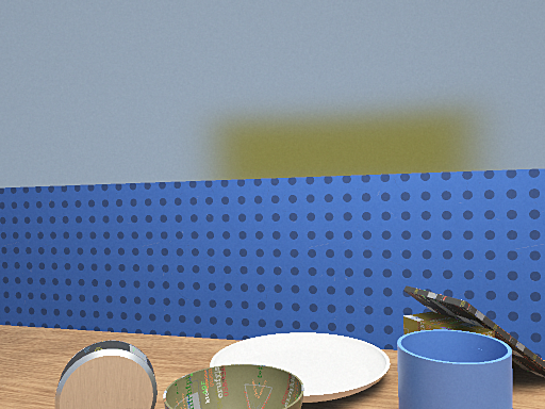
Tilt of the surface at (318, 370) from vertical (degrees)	90
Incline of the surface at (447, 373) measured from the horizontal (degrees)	90
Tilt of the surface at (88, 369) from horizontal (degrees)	90
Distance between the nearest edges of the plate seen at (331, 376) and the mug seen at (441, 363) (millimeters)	55
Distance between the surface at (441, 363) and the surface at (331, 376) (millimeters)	211
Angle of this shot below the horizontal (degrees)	2
